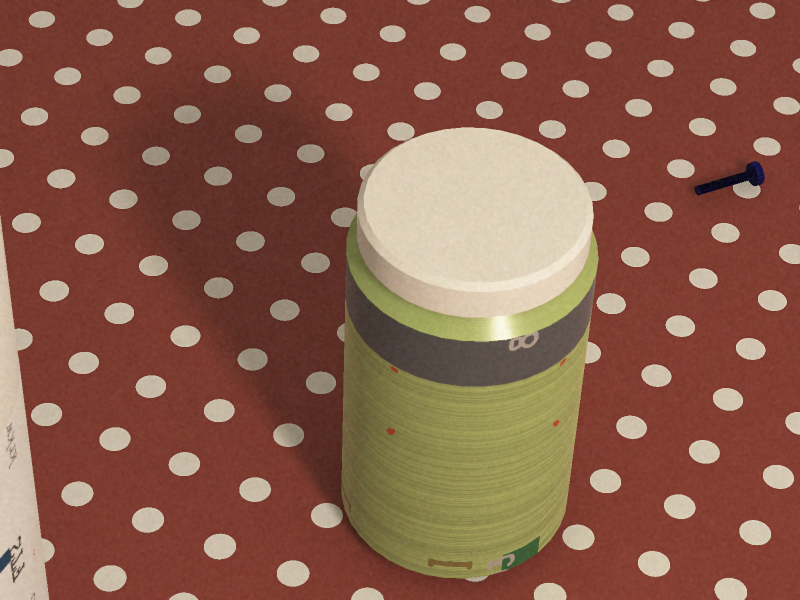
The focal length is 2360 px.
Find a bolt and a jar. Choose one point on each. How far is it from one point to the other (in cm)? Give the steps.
Bolt: at (749, 175), depth ~ 93.0 cm
Jar: at (464, 349), depth ~ 70.7 cm
Gap across the image ~ 13.5 cm
Depth gap = 93.0 - 70.7 = 22.3 cm
Total distance = sqrt(gap across the image**2 + depth gap**2) = sqrt(13.5**2 + 22.3**2) = 26.1 cm
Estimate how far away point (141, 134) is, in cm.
94.4
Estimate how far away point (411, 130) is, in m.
0.951
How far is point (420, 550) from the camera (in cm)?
78.0
